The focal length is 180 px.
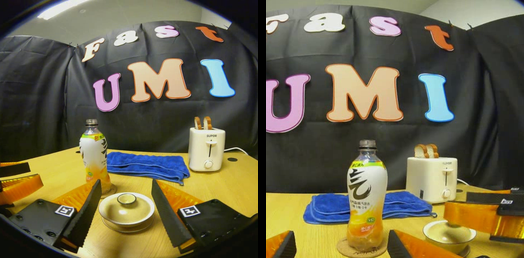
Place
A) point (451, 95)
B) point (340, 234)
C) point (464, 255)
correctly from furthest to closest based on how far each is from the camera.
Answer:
1. point (451, 95)
2. point (340, 234)
3. point (464, 255)

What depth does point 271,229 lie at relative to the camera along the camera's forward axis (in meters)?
0.238

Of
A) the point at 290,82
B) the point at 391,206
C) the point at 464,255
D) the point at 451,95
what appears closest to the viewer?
the point at 464,255

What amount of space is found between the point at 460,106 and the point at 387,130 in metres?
0.478

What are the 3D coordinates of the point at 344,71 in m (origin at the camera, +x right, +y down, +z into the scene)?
(-0.216, -0.308, 0.759)

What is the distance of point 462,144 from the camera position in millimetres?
917

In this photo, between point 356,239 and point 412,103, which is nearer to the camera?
point 356,239

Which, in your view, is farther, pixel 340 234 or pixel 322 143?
pixel 322 143

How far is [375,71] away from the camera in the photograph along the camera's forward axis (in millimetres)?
827

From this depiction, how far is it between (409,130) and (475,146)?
400 mm

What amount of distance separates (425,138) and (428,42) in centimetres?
74.6

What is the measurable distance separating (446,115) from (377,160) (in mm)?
770

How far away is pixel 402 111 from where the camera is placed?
84.4cm

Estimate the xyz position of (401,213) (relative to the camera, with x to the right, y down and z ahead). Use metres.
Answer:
(0.027, 0.233, 0.395)

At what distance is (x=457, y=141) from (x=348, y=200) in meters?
0.692

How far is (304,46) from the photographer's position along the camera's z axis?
0.728 metres

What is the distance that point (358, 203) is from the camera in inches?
8.76

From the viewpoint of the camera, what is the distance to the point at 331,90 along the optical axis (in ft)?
2.375

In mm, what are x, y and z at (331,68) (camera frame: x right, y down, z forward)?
(-267, -328, 739)

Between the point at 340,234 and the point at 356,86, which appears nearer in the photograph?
the point at 340,234

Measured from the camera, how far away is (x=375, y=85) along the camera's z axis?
811mm

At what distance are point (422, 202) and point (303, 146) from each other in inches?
20.51

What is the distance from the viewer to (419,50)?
99.9 centimetres
